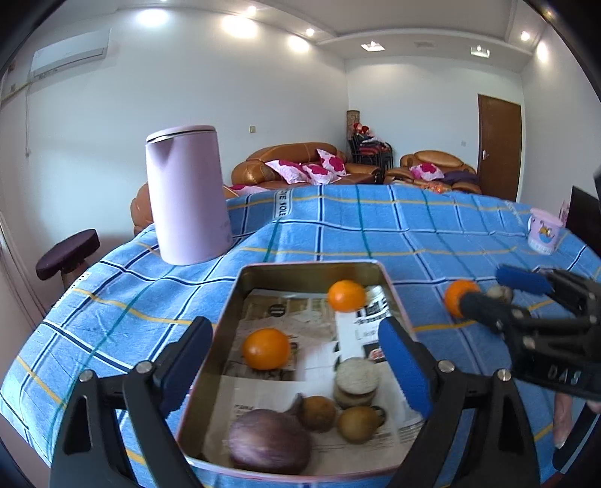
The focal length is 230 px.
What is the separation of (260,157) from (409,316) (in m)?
2.580

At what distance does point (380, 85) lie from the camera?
3.229 metres

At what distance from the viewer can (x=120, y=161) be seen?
1437mm

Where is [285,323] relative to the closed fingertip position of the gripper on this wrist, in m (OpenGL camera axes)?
(-0.008, -0.032, -0.093)

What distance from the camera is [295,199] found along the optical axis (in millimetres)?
454

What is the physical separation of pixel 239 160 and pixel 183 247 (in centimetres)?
243.3

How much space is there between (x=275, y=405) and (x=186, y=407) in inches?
2.76

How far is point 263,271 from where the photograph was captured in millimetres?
248

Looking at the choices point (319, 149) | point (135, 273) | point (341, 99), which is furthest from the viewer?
point (341, 99)

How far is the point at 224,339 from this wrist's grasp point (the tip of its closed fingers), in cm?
8.1

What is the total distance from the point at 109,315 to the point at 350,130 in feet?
15.058

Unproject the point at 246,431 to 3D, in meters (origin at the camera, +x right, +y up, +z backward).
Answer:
(-0.023, -0.086, -0.087)

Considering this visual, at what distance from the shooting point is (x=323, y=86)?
10.238 ft

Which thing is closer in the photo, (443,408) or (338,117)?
(443,408)

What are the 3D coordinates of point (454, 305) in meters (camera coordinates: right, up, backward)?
(0.169, -0.052, -0.195)

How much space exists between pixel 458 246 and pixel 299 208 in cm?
31.1

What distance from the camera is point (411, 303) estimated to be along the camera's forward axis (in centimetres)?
23.2

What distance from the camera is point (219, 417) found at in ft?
0.439

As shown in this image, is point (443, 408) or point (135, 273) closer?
point (443, 408)

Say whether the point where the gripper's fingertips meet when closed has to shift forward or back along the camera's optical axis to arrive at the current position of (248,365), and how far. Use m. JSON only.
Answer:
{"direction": "forward", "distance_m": 0.048}

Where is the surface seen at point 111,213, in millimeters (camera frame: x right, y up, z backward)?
(-1584, 374, -1506)

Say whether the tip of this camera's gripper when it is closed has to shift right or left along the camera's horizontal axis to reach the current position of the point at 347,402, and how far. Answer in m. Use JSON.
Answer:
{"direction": "right", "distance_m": 0.036}

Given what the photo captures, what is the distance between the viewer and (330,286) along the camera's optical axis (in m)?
0.253

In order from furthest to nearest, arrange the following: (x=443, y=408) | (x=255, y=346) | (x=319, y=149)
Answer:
(x=319, y=149), (x=255, y=346), (x=443, y=408)

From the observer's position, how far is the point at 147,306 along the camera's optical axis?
243 mm

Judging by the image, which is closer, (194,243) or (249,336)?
(249,336)

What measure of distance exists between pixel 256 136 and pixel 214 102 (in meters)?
0.714
